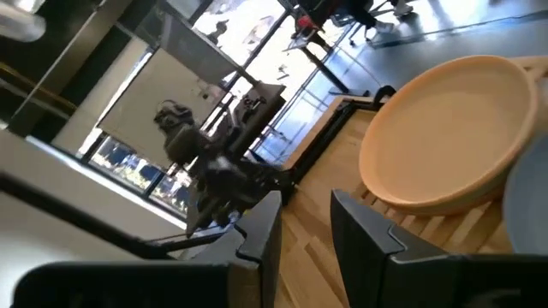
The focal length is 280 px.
Along the tool axis, the pale pink round matte plate at <448, 133> sits beyond the tool tip by 19.4 centimetres.
Along the tool axis, the blue plate at <526, 192> sits beyond the tool tip by 8.6 centimetres.
Relative to the jaws, the side-to-side position of the pale pink round matte plate at <448, 133> is 17.2 centimetres right.
